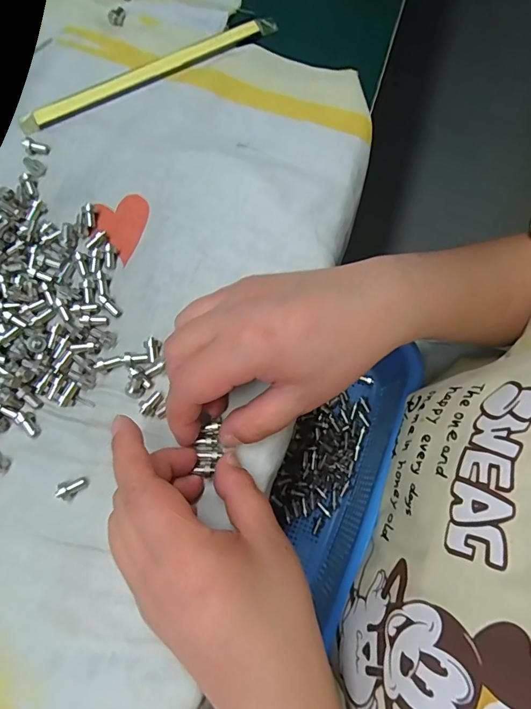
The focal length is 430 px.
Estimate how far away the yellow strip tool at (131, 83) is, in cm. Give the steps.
Opposite edges: (21, 127), (269, 23)
True size across the view ~ 19.5 cm
Size in the image = sqrt((269 - 21)**2 + (127 - 23)**2) = 269 px
Distance from the camera = focal length * true size / size in the image = 430 * 19.5 / 269 = 31.2 cm
